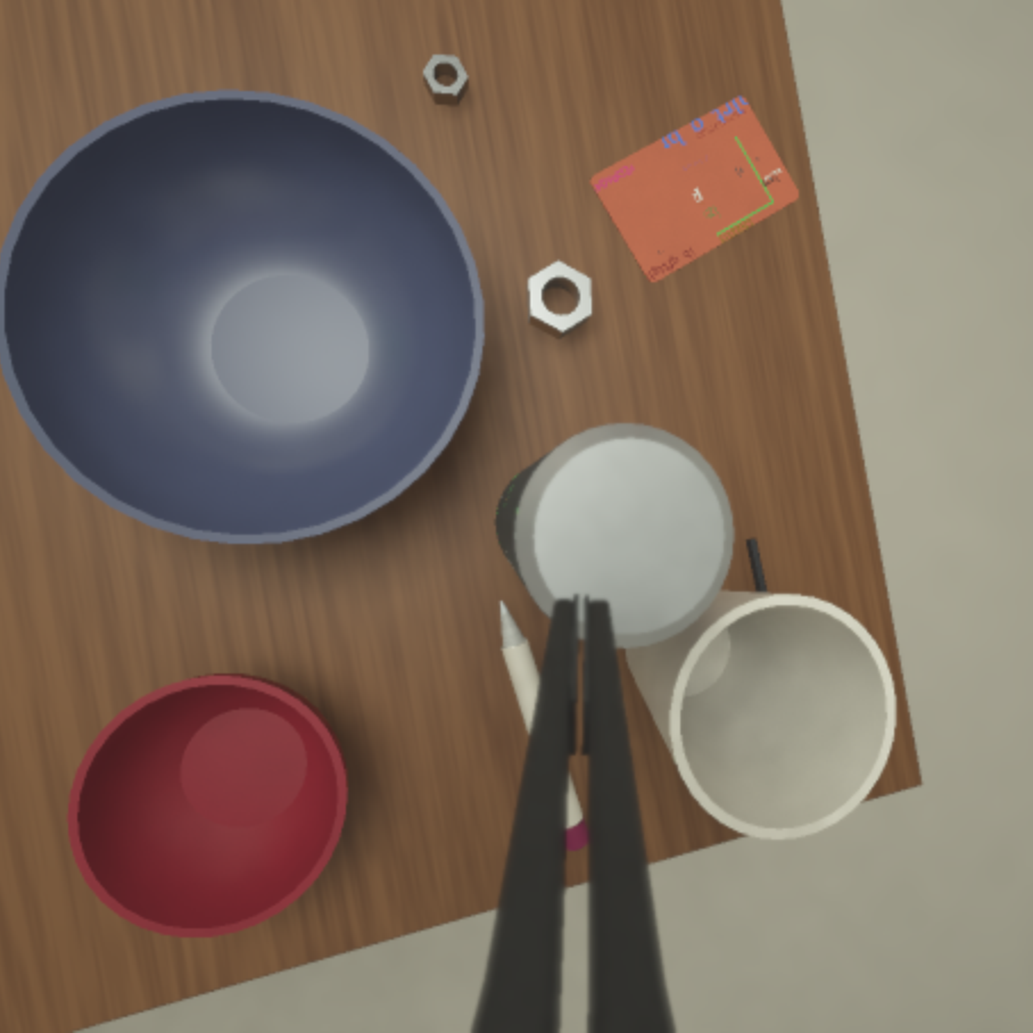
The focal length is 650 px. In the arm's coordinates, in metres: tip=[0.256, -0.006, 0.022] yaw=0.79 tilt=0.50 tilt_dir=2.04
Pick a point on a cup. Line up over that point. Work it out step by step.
Cup: at (772, 711)
Where the gripper would land: (558, 596)
Error right in the picture ≈ 0.094 m
Error up in the picture ≈ -0.056 m
Picture right, in the arm's axes = (cos(yaw), sin(yaw)) = (cos(0.79), sin(0.79)) = (0.704, 0.710)
Picture up, in the arm's axes = (-sin(yaw), cos(yaw)) = (-0.710, 0.704)
Move = error right × picture right + error up × picture up = 0.094 × (0.704, 0.710) + (-0.056) × (-0.710, 0.704) = (0.106, 0.027) m
Goal = tip + move = (0.256, -0.006) + (0.106, 0.027) = (0.362, 0.021) m
Length of the move = √(0.106² + 0.027²) = 0.109 m
Already lined up (within 0.02 m)? 0.109 ≥ 0.02, so no
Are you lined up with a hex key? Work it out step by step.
Hex key: at (756, 565)
Where the gripper would land: (558, 596)
Error right in the picture ≈ 0.107 m
Error up in the picture ≈ -0.005 m (measured in the arm's xy plane; from this camera angle, the point appears above the landing spot)
Picture right, in the arm's axes = (cos(yaw), sin(yaw)) = (cos(0.79), sin(0.79)) = (0.704, 0.710)
Picture up, in the arm's axes = (-sin(yaw), cos(yaw)) = (-0.710, 0.704)
Move = error right × picture right + error up × picture up = 0.107 × (0.704, 0.710) + (-0.005) × (-0.710, 0.704) = (0.079, 0.072) m
Goal = tip + move = (0.256, -0.006) + (0.079, 0.072) = (0.335, 0.066) m
Length of the move = √(0.079² + 0.072²) = 0.107 m
Lined up (within 0.02 m)? 0.107 ≥ 0.02, so no
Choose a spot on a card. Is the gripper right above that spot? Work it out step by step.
Card: at (695, 189)
Where the gripper would land: (558, 596)
Error right in the picture ≈ 0.077 m
Error up in the picture ≈ 0.165 m
Picture right, in the arm's axes = (cos(yaw), sin(yaw)) = (cos(0.79), sin(0.79)) = (0.704, 0.710)
Picture up, in the arm's axes = (-sin(yaw), cos(yaw)) = (-0.710, 0.704)
Move = error right × picture right + error up × picture up = 0.077 × (0.704, 0.710) + 0.165 × (-0.710, 0.704) = (-0.063, 0.171) m
Goal = tip + move = (0.256, -0.006) + (-0.063, 0.171) = (0.193, 0.165) m
Length of the move = √((-0.063)² + 0.171²) = 0.182 m
Lined up (within 0.02 m)? 0.182 ≥ 0.02, so no
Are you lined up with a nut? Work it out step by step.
Nut: at (567, 283)
Where the gripper would land: (558, 596)
Error right in the picture ≈ 0.019 m
Error up in the picture ≈ 0.114 m
Picture right, in the arm's axes = (cos(yaw), sin(yaw)) = (cos(0.79), sin(0.79)) = (0.704, 0.710)
Picture up, in the arm's axes = (-sin(yaw), cos(yaw)) = (-0.710, 0.704)
Move = error right × picture right + error up × picture up = 0.019 × (0.704, 0.710) + 0.114 × (-0.710, 0.704) = (-0.068, 0.094) m
Goal = tip + move = (0.256, -0.006) + (-0.068, 0.094) = (0.188, 0.088) m
Length of the move = √((-0.068)² + 0.094²) = 0.116 m
Lined up (within 0.02 m)? 0.116 ≥ 0.02, so no
